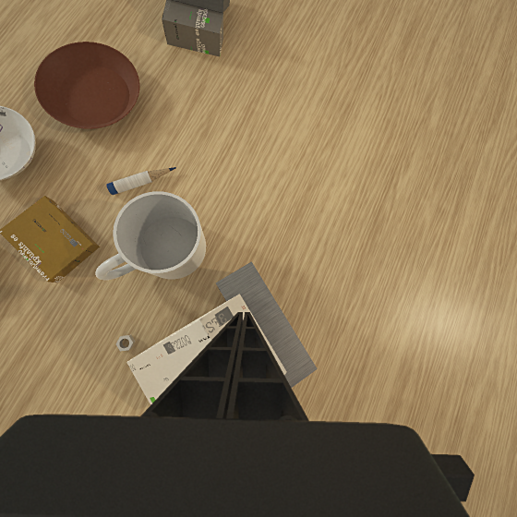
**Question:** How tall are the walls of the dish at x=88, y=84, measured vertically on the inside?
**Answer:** approximately 0.7 inches

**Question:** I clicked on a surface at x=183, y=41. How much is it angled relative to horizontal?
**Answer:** approximately 90 degrees

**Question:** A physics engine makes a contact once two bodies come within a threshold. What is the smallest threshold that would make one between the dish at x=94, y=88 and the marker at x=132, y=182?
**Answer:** approximately 2.6 inches

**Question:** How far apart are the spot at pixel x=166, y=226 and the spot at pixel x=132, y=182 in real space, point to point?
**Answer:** approximately 2.6 inches

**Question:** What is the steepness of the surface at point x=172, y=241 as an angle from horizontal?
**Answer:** approximately 0 degrees

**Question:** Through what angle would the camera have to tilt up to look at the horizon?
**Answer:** approximately 78 degrees

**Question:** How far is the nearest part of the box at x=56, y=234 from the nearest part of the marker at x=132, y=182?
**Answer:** approximately 2.1 inches

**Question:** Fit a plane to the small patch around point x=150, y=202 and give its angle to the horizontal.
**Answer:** approximately 90 degrees

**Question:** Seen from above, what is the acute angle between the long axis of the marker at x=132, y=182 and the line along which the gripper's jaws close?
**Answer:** approximately 25 degrees

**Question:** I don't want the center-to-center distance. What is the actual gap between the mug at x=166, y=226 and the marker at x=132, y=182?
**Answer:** approximately 1.8 inches

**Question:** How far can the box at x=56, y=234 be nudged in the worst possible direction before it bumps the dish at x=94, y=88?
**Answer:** approximately 3.5 inches

